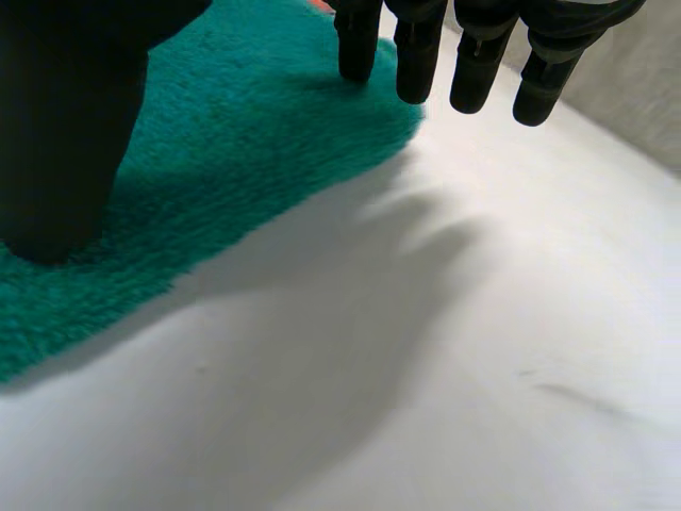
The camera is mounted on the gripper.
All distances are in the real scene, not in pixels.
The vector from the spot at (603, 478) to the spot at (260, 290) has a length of 13 cm.
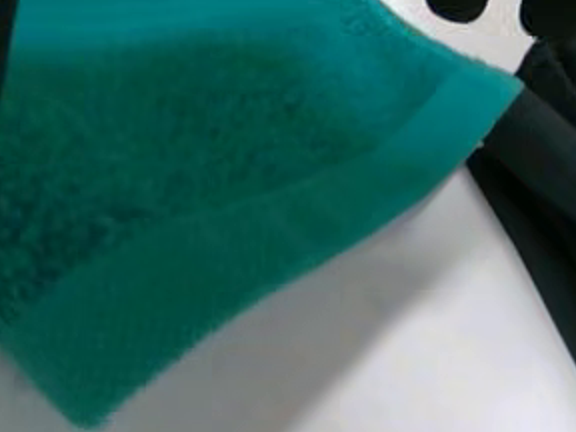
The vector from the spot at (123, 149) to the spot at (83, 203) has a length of 2 cm.
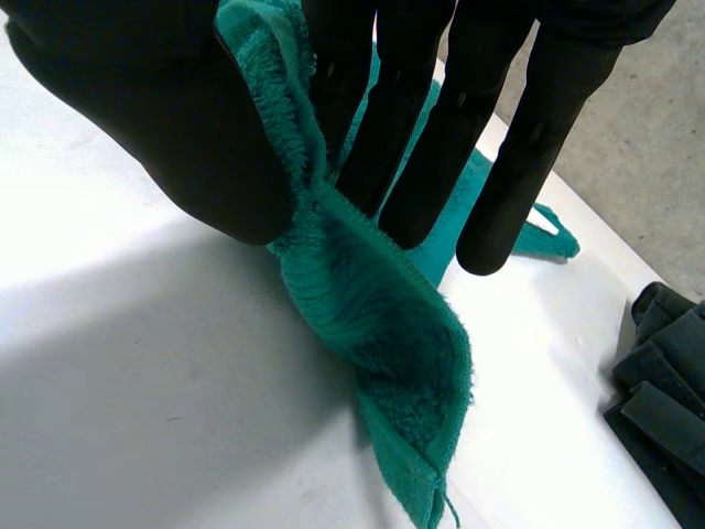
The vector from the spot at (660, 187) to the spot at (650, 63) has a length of 15 cm.
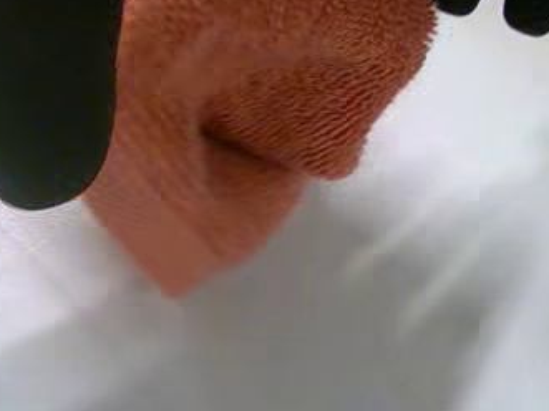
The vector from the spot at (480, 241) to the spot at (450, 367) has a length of 7 cm.
